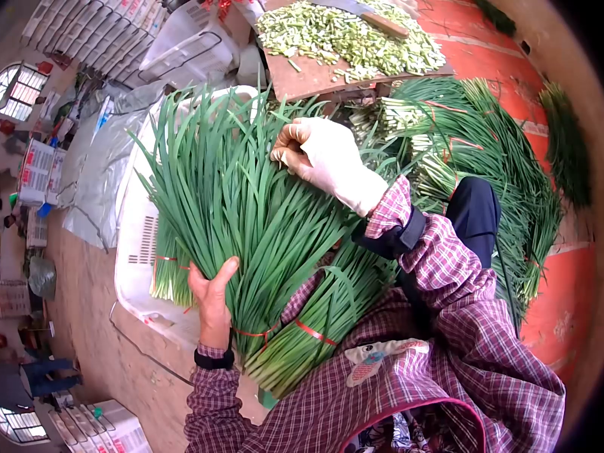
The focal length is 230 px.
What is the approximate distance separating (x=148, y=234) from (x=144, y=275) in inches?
6.00

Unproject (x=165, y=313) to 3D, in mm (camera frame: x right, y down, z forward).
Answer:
(-416, 271, 591)

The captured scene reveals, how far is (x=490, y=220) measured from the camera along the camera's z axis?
14.38 inches

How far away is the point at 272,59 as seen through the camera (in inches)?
17.62

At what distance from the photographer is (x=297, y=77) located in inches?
16.62

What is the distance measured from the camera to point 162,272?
2.208 feet

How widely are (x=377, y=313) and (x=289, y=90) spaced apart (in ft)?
1.552

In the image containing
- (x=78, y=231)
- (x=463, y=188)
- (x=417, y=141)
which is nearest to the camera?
(x=463, y=188)

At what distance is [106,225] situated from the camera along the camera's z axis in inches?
23.75

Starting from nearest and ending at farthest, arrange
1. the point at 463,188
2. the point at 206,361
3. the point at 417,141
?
1. the point at 206,361
2. the point at 463,188
3. the point at 417,141

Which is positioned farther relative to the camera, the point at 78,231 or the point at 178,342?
the point at 78,231

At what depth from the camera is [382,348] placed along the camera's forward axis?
10.52 inches

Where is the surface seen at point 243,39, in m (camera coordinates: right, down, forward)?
(-0.287, -1.043, 0.941)

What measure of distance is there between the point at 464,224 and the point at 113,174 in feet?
3.492

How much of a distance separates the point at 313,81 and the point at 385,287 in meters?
0.438

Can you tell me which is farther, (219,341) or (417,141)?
(417,141)

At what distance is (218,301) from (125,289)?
546 mm

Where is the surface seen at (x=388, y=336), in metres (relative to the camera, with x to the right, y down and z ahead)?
(0.148, 0.181, 0.334)

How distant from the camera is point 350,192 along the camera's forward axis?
0.248m

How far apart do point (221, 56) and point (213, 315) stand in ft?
3.536

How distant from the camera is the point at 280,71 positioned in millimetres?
434

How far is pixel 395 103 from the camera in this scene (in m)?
0.485
